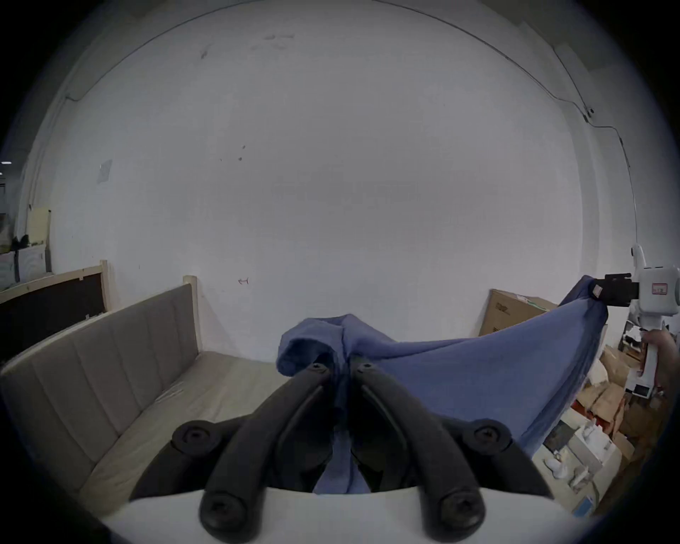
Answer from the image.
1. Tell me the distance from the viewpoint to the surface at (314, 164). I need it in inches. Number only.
30
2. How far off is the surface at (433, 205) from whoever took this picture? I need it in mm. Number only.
816
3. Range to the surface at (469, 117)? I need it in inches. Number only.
28
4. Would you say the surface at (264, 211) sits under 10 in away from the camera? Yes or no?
no
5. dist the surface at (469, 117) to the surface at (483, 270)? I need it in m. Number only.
0.85
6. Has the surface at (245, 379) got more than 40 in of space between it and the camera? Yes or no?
no
